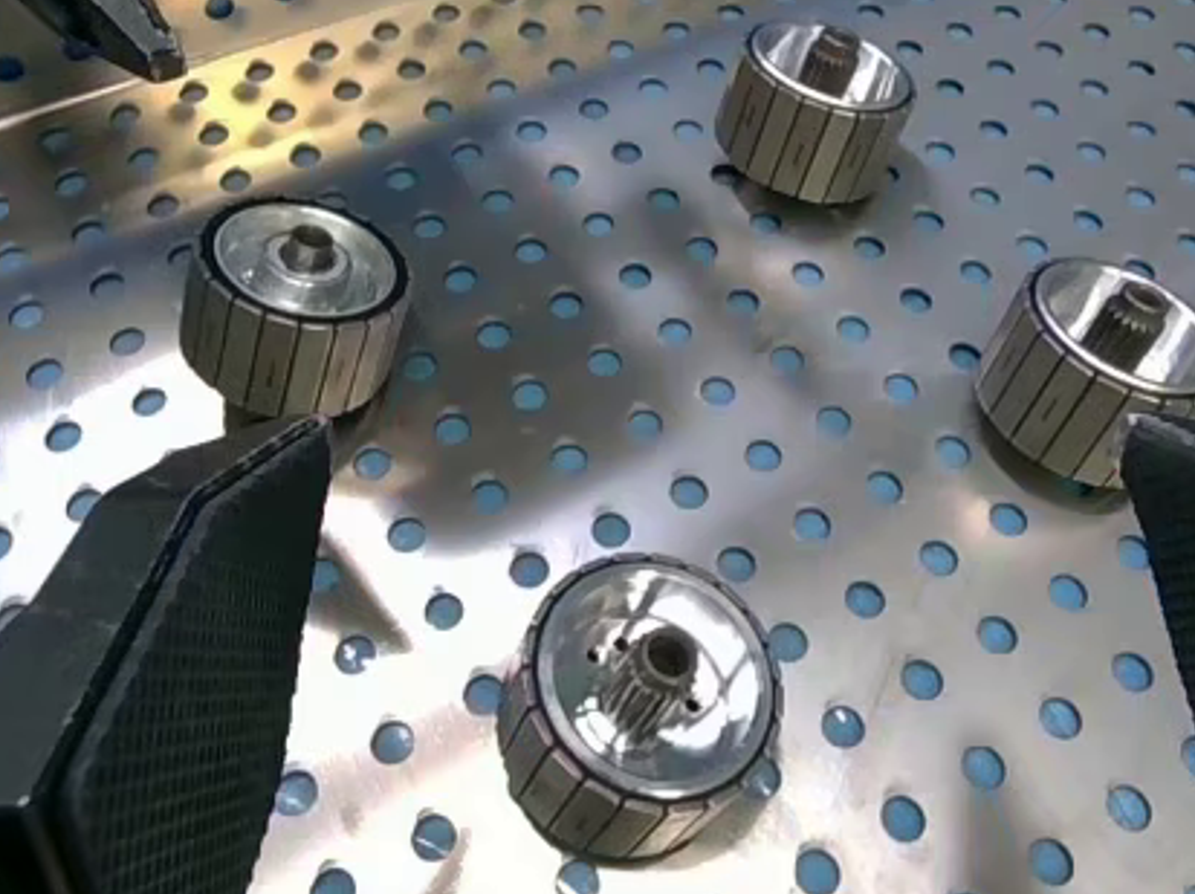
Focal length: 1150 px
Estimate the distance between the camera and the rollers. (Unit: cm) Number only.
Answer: 14.6
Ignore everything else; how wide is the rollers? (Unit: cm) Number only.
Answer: 3.3
